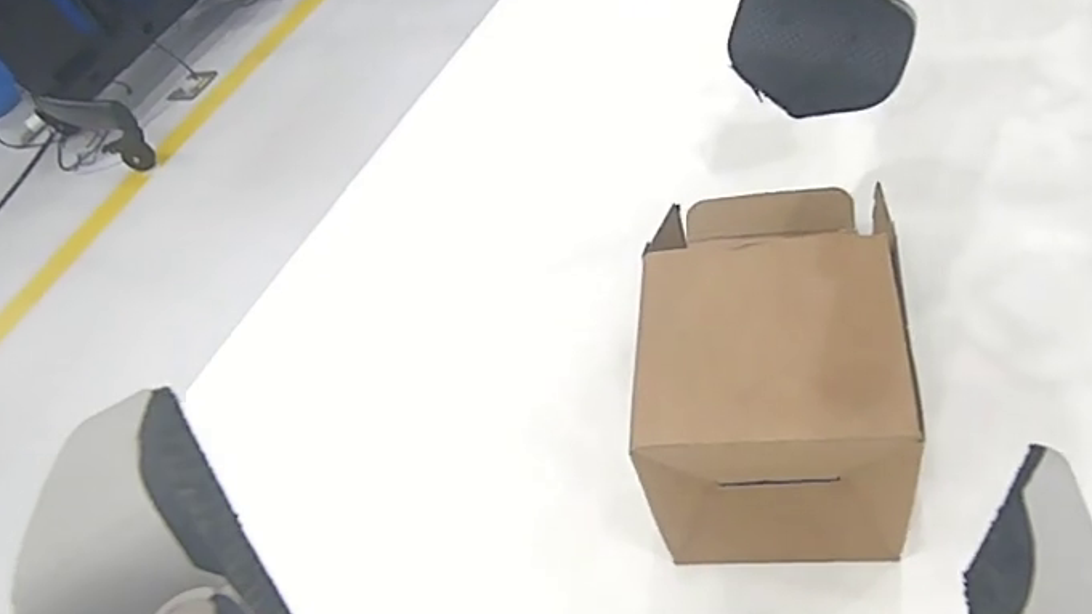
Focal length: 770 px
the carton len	137mm
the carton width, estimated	82mm
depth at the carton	224mm
